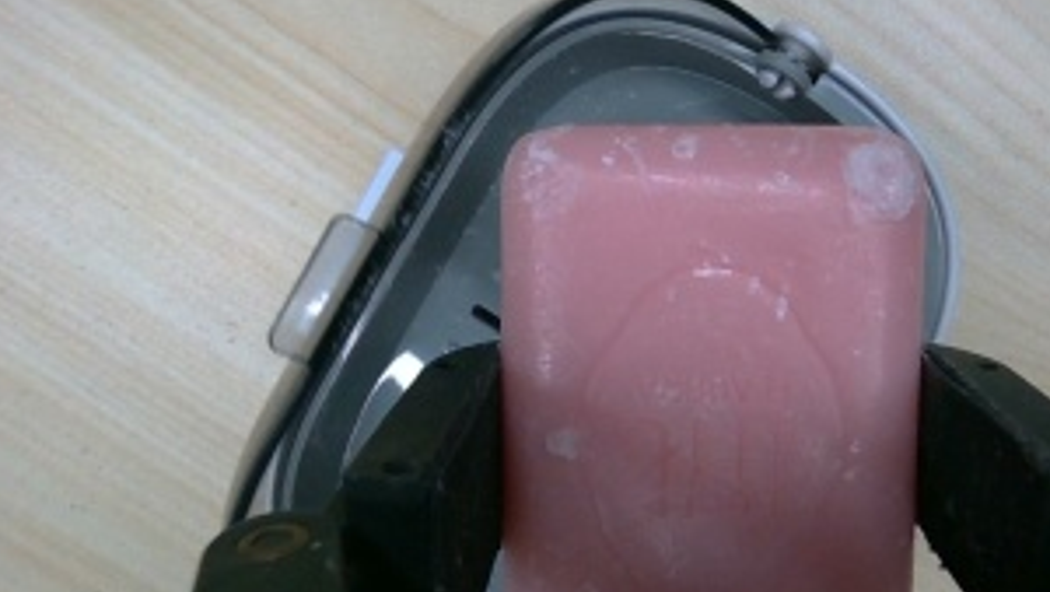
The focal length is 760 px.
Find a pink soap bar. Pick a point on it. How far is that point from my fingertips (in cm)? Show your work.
Where the fingertips would meet: pixel (702, 394), depth ≈ 11.2 cm
Pink soap bar: pixel (712, 285), depth ≈ 8.4 cm
Forward = object depth − fingertip depth = 8.4 − 11.2 = -2.8 cm
Right of the fingertips ≈ -0.1 cm
Down from the fingertips ≈ -1.4 cm
Distance = √(forward² + right² + down²) = √((-2.8)² + (-0.1)² + (-1.4)²) = 3.1 cm
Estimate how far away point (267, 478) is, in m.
0.132
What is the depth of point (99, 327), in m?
0.165
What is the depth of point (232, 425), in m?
0.168
